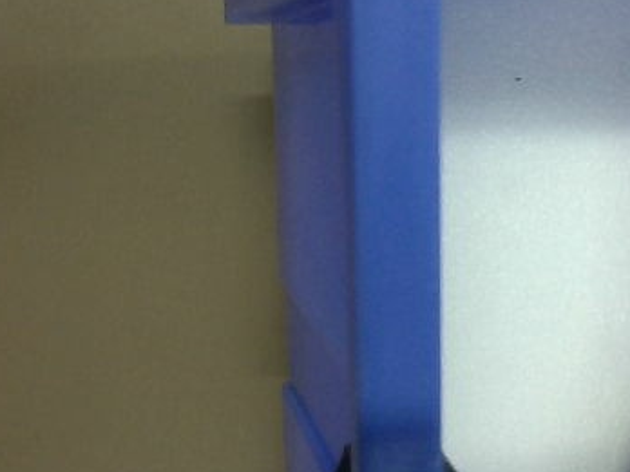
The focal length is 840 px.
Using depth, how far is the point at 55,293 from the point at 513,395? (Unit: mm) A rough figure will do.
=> 166
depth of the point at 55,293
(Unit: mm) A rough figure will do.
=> 308
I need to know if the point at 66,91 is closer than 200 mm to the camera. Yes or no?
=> No
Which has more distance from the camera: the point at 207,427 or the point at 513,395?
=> point at 207,427
